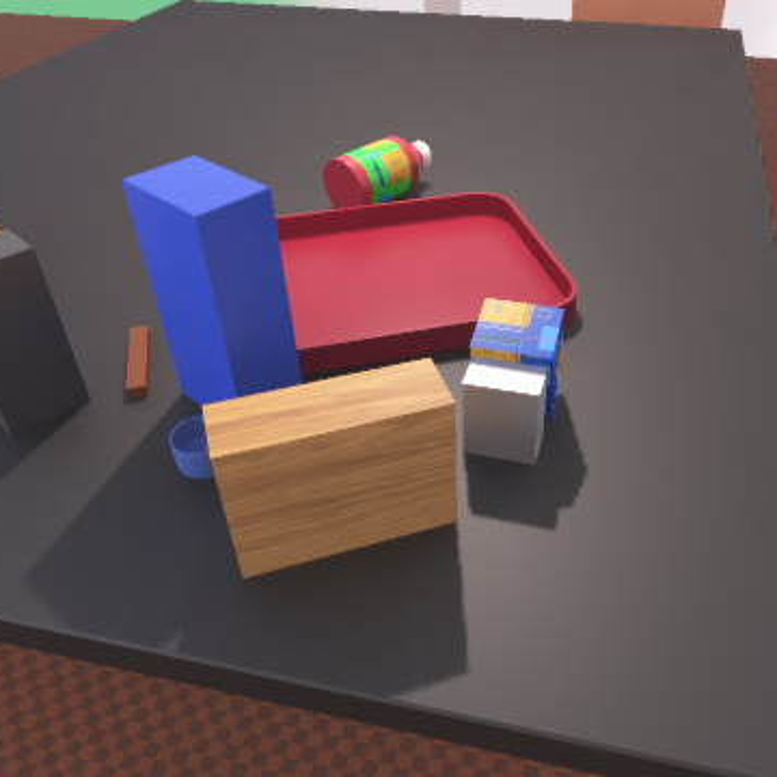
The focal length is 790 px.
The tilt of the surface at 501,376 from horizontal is 1 degree.
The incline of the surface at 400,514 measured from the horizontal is 90 degrees.
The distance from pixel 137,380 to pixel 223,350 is 12.8 cm.
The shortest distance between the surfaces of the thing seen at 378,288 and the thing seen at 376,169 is 1.0 cm.
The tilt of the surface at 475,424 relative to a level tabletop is 90 degrees.
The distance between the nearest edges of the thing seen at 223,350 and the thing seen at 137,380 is 2.6 cm.
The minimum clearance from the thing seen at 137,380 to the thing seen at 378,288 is 8.4 cm.
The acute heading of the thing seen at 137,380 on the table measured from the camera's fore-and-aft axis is 9 degrees.
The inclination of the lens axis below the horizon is 38 degrees.
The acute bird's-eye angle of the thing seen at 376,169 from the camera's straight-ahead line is 48 degrees.
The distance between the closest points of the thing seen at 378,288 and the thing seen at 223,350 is 0.7 cm.
